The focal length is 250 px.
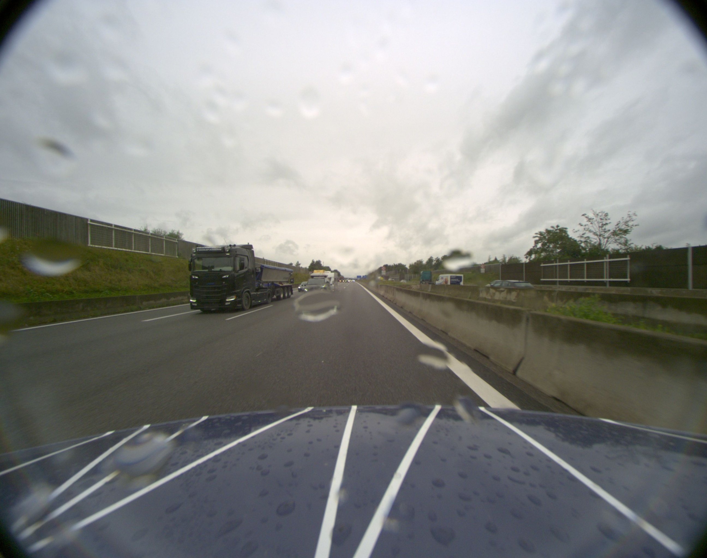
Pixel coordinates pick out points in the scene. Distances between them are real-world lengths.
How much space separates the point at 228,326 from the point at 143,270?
62.8ft

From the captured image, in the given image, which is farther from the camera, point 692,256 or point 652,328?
point 692,256

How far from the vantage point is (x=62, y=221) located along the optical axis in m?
19.3

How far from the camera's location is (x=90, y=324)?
1110 centimetres

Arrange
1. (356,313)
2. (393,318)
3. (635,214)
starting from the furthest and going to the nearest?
(635,214), (356,313), (393,318)

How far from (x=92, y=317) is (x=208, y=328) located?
29.6 ft

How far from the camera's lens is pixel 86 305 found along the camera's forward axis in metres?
12.9

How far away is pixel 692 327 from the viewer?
5889 millimetres

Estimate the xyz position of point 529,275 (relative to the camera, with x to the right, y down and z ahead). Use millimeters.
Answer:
(25282, -956, 35925)

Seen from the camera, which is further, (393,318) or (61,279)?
(61,279)

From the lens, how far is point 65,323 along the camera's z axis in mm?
11641

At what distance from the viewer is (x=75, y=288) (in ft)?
50.2

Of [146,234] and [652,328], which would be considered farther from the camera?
[146,234]

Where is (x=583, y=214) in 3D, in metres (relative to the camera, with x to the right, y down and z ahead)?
(40.24, -11.81, 43.73)

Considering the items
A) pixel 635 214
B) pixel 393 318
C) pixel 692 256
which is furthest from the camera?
pixel 635 214

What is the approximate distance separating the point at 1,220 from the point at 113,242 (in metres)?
7.33

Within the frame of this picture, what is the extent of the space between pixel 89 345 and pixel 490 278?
60.3 meters

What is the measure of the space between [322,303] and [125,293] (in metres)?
14.5

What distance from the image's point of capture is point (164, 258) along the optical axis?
28.0 metres

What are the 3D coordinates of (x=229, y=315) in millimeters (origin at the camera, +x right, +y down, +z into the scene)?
(-6444, 1732, 12734)

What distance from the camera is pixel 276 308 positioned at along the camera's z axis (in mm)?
15342

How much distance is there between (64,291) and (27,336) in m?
7.82

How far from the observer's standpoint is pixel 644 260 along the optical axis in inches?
853
